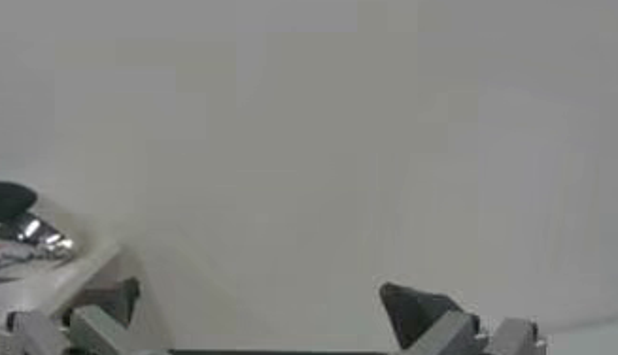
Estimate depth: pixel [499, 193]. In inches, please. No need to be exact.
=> ~27 in
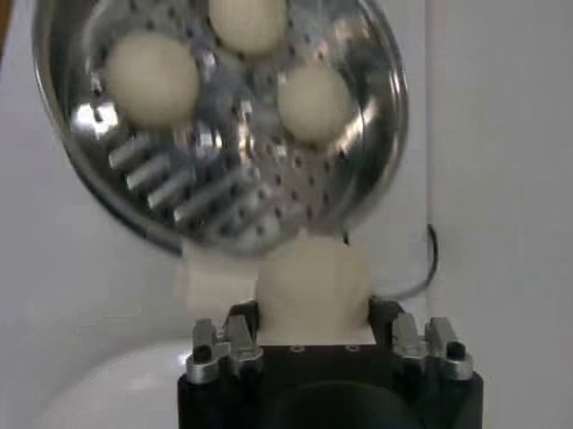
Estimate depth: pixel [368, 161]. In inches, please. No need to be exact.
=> ~14 in
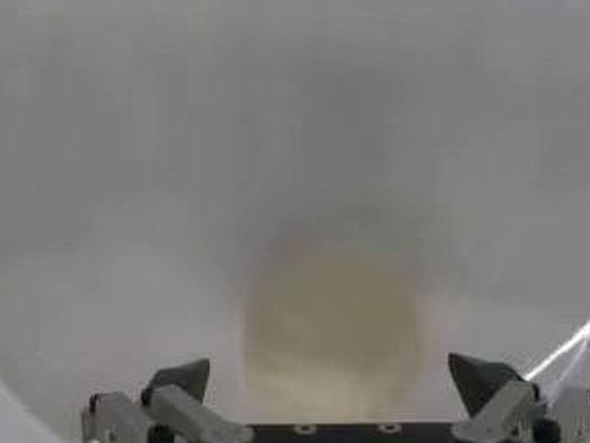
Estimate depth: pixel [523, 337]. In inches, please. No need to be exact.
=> ~11 in
